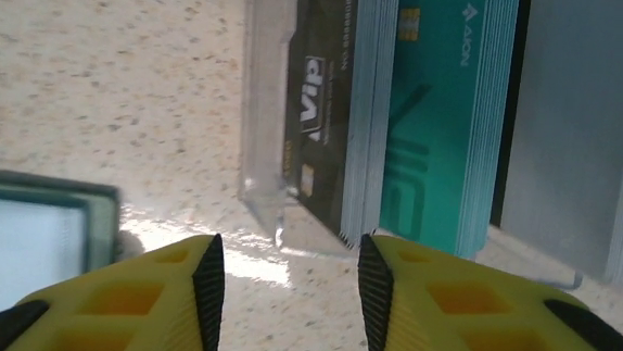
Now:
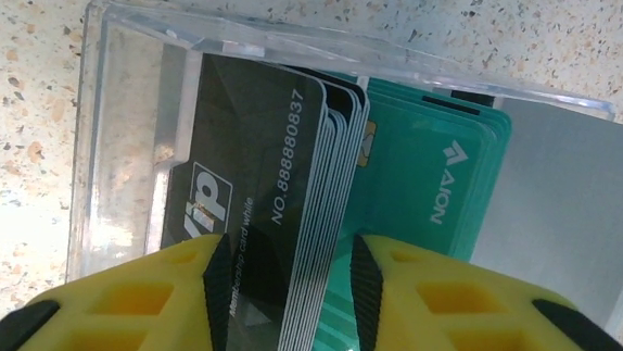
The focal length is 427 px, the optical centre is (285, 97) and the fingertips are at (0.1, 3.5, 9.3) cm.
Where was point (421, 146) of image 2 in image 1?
[449, 13]
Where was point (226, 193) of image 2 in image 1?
[321, 66]
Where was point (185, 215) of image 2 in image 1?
[301, 94]
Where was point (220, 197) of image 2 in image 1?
[319, 70]
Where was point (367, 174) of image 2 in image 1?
[418, 45]
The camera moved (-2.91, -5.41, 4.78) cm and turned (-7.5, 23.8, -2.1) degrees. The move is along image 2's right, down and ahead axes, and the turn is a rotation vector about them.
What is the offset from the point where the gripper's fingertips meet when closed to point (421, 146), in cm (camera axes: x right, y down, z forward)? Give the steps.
Same point in image 1: (449, 13)
Lens distortion: small
Without the rotation = (449, 13) rotated by (7.5, -23.8, 2.1) degrees = (270, -37)
Disparity in y = -37 − 146 = -183 px
Pixels from centre = -37 − 97 = -134 px
Depth = (focal length × move down − pixels from centre × move ahead) ÷ disparity = (427 × (-5.41) − (-134) × 4.78) ÷ (-183) = (-2310.07 − (-640.52)) ÷ (-183) = -1669.55 ÷ (-183) = 9.1 cm
Right of the camera = (x − centre x) × depth ÷ focal length = (421 − 285) × 9.1 ÷ 427 = 2.9 cm
Down from the camera = (y − centre y) × depth ÷ focal length = (146 − 97) × 9.1 ÷ 427 = 1.0 cm
Offset = (right, down, depth) − fingertips = (2.9, 1.0, 9.1) − (0.1, 3.5, 9.3) = (2.8, -2.5, -0.2) cm
Is that point where the fingertips would close? no
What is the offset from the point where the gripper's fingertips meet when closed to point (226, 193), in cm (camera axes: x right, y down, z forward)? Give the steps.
Same point in image 1: (321, 66)
Lens distortion: small
Without the rotation = (321, 66) rotated by (7.5, -23.8, 2.1) degrees = (139, 3)
Disparity in y = 3 − 193 = -190 px
Pixels from centre = 3 − 97 = -94 px
Depth = (focal length × move down − pixels from centre × move ahead) ÷ disparity = (427 × (-5.41) − (-94) × 4.78) ÷ (-190) = (-2310.07 − (-449.32)) ÷ (-190) = -1860.75 ÷ (-190) = 9.8 cm
Right of the camera = (x − centre x) × depth ÷ focal length = (226 − 285) × 9.8 ÷ 427 = -1.4 cm
Down from the camera = (y − centre y) × depth ÷ focal length = (193 − 97) × 9.8 ÷ 427 = 2.2 cm
Offset = (right, down, depth) − fingertips = (-1.4, 2.2, 9.8) − (0.1, 3.5, 9.3) = (-1.5, -1.3, 0.5) cm
Is that point where the fingertips would close? maybe
